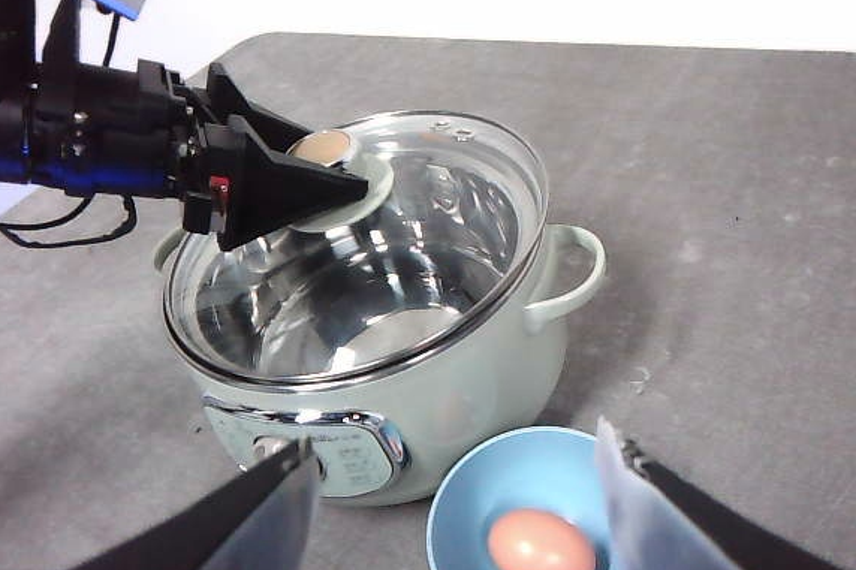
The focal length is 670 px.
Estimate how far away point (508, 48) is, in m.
0.87
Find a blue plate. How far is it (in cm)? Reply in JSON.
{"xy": [460, 504], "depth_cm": 37.9}
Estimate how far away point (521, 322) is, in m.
0.37
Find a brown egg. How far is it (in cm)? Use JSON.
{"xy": [542, 552], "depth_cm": 35.7}
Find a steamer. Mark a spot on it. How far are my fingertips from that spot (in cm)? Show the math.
Where the fingertips would meet: pixel (462, 452), depth ~ 13.4 cm
Steamer: pixel (526, 356), depth ~ 38.9 cm
Ahead = object depth - fingertip depth = 38.9 - 13.4 = 25.5 cm
Right of the fingertips ~ 3.7 cm
Down from the fingertips ~ -0.6 cm
Total distance = sqrt(ahead**2 + right**2 + down**2) = sqrt(25.5**2 + 3.7**2 + (-0.6)**2) = 25.8 cm
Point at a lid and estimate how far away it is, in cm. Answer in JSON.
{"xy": [406, 252], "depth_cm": 52.0}
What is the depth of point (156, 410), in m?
0.53
